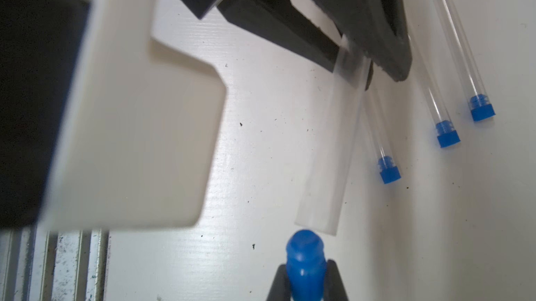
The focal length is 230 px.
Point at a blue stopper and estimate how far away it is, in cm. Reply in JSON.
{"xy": [305, 264], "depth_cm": 8.3}
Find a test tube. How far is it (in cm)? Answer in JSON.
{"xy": [481, 109], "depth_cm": 20.6}
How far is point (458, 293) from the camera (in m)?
0.20
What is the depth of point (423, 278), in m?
0.21
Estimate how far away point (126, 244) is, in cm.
20.8
